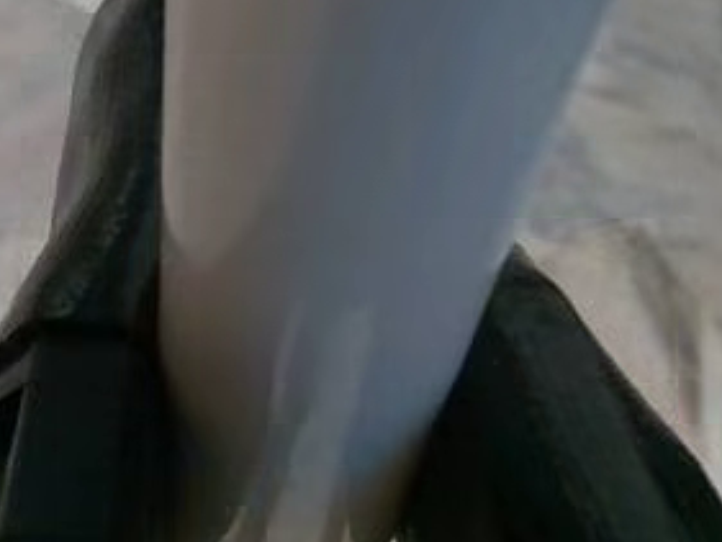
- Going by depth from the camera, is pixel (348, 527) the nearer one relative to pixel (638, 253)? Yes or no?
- yes
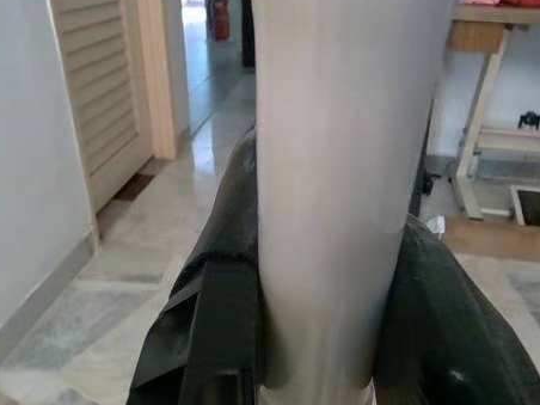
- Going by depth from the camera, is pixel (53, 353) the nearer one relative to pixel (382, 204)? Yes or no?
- no
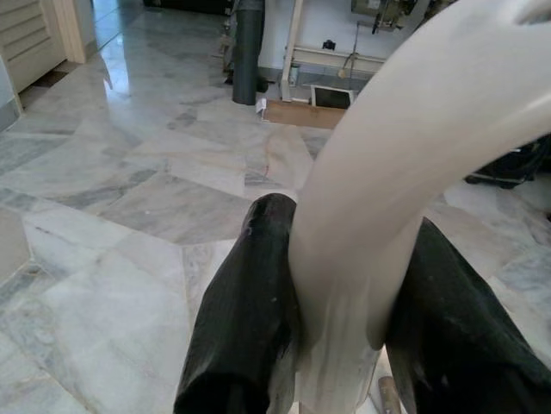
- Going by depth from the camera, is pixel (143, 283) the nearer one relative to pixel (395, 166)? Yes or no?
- no
